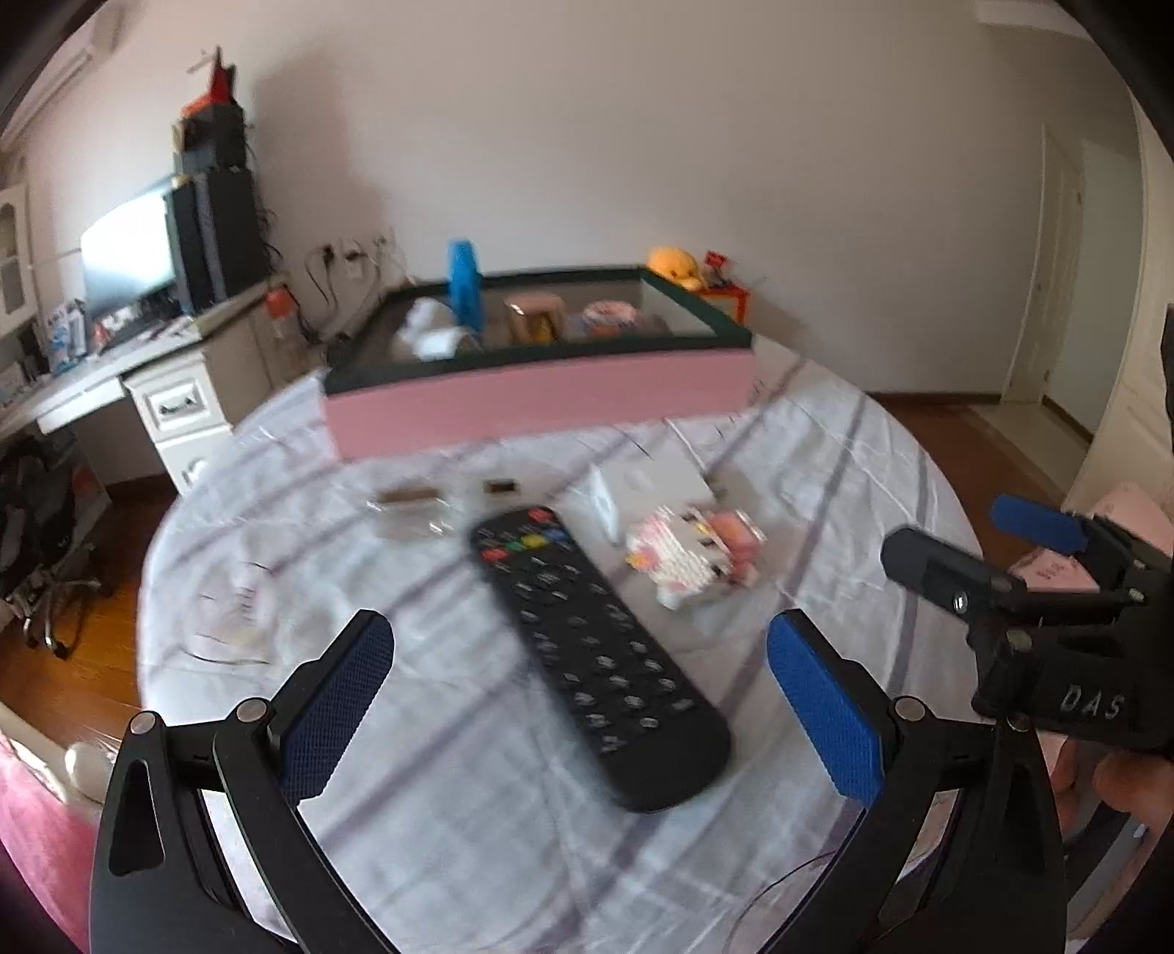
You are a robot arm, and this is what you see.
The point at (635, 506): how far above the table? 1.6 cm.
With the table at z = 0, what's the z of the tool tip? 3.6 cm.
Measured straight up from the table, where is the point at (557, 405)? 1.6 cm.
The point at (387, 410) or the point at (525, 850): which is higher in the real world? The point at (387, 410).
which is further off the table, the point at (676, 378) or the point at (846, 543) The point at (676, 378).
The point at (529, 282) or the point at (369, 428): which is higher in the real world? The point at (529, 282).
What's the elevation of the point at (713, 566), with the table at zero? 1.7 cm.
